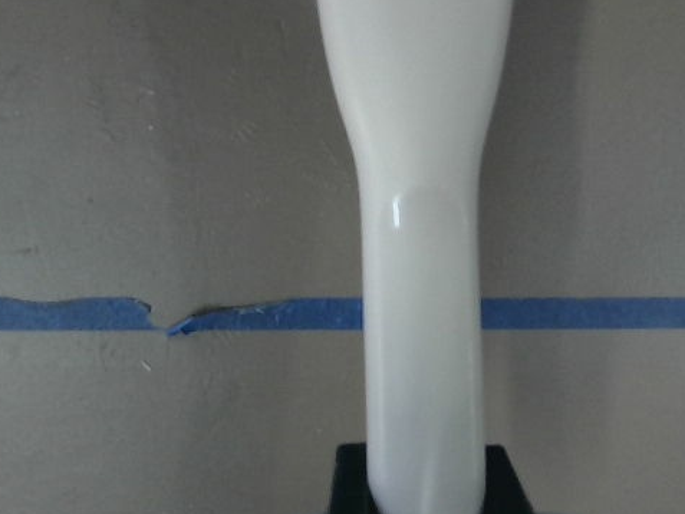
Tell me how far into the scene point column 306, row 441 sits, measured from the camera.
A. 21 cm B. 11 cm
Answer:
A.
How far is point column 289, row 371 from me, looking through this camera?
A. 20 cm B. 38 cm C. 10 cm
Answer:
A.
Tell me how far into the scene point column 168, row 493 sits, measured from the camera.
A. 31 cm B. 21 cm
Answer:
B.
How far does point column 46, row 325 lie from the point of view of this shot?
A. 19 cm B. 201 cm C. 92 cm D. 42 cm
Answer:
A.
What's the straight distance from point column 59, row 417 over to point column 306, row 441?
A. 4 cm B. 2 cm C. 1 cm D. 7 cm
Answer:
D.
